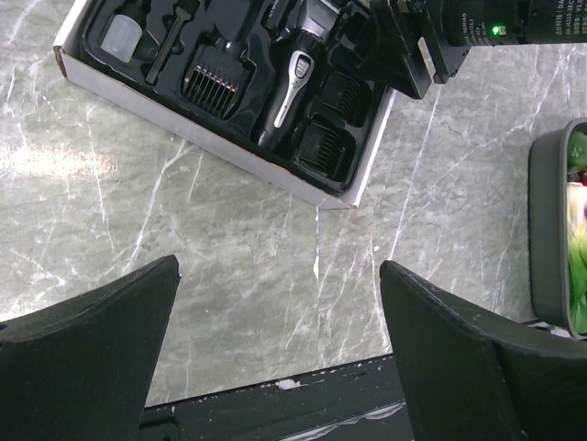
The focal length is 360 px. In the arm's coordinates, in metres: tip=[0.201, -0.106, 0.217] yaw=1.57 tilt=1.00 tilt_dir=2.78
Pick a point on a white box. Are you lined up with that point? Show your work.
White box: pixel (78, 73)
Spot straight below the gripper: (178, 246)
Error right in the picture ≈ -0.083 m
Error up in the picture ≈ 0.133 m
Picture right, in the arm's axes = (cos(yaw), sin(yaw)) = (cos(1.57), sin(1.57)) = (0.001, 1.000)
Picture up, in the arm's axes = (-sin(yaw), cos(yaw)) = (-1.000, 0.001)
Move = error right × picture right + error up × picture up = -0.083 × (0.001, 1.000) + 0.133 × (-1.000, 0.001) = (-0.133, -0.083) m
Goal = tip + move = (0.201, -0.106) + (-0.133, -0.083) = (0.068, -0.189) m
Distance to move = √((-0.133)² + (-0.083)²) = 0.157 m
Lined up (within 0.02 m)? 0.157 ≥ 0.02, so no
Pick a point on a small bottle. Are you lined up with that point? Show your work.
Small bottle: pixel (125, 31)
Spot straight below the gripper: (178, 246)
Error right in the picture ≈ -0.053 m
Error up in the picture ≈ 0.163 m
Picture right, in the arm's axes = (cos(yaw), sin(yaw)) = (cos(1.57), sin(1.57)) = (0.001, 1.000)
Picture up, in the arm's axes = (-sin(yaw), cos(yaw)) = (-1.000, 0.001)
Move = error right × picture right + error up × picture up = -0.053 × (0.001, 1.000) + 0.163 × (-1.000, 0.001) = (-0.163, -0.053) m
Goal = tip + move = (0.201, -0.106) + (-0.163, -0.053) = (0.038, -0.159) m
Distance to move = √((-0.163)² + (-0.053)²) = 0.171 m
Lined up (within 0.02 m)? 0.171 ≥ 0.02, so no
